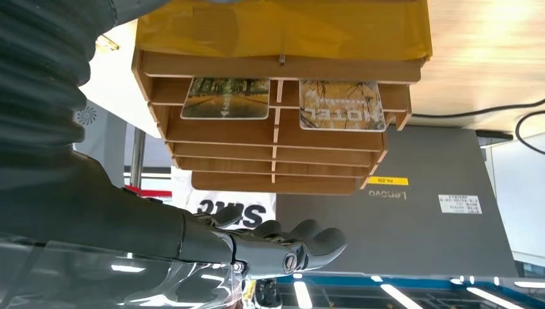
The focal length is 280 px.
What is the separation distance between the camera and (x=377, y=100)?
188 mm

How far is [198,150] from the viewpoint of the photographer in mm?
294

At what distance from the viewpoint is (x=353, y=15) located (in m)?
0.190

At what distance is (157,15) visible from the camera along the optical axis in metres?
0.197

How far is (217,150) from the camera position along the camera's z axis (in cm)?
29.6

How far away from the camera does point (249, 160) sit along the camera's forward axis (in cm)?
32.0

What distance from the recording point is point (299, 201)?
445 millimetres

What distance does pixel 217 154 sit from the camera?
29.5 centimetres

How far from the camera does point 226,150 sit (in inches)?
11.67

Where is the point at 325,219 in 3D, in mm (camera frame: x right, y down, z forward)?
(85, 96, 436)
